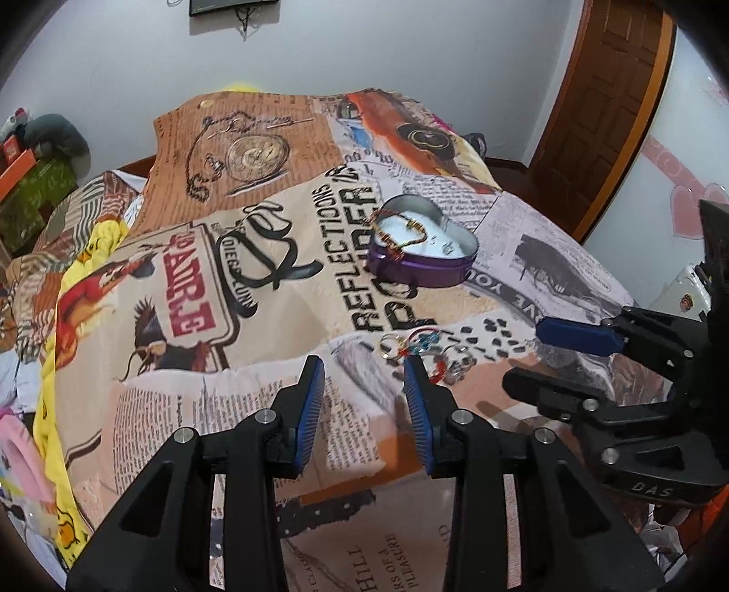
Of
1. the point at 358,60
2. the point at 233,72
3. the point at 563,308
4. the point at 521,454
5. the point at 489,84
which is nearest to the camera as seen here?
the point at 521,454

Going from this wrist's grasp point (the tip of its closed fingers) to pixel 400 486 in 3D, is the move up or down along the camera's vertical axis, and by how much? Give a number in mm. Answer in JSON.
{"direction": "down", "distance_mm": 67}

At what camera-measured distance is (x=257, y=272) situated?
0.25m

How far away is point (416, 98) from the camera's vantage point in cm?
130.0

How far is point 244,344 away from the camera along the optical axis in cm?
19.9

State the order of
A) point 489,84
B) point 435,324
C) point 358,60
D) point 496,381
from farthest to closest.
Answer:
1. point 489,84
2. point 358,60
3. point 435,324
4. point 496,381

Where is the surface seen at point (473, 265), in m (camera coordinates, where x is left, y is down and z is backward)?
(-0.110, -0.028, -0.267)

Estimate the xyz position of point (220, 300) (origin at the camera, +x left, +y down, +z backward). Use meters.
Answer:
(0.125, 0.006, -0.220)

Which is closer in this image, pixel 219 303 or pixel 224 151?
pixel 219 303

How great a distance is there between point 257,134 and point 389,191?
14.59 inches

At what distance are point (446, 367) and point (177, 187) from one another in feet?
1.79

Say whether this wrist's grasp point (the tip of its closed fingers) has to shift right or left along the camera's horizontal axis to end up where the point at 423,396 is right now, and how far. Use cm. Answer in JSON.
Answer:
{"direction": "right", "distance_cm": 2.1}

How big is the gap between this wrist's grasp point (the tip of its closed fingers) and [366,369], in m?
0.04

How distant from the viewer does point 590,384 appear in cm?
16.7

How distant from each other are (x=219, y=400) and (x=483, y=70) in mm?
1946

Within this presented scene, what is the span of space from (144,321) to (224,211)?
0.880ft

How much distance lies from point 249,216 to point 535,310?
0.32 metres

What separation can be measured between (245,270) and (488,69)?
73.55 inches

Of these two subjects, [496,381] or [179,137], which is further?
[179,137]

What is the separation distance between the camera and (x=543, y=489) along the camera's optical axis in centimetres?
4.5

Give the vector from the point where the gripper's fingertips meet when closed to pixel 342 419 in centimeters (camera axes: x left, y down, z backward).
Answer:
(1.3, 3.7, -1.7)

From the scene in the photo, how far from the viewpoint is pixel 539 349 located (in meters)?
0.19

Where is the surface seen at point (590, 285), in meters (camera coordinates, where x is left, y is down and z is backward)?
(-0.279, -0.010, -0.264)

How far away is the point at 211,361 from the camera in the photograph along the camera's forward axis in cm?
18.0

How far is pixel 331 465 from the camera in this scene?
0.413 feet

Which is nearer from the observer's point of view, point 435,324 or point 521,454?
point 521,454

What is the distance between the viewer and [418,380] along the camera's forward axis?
0.335 feet
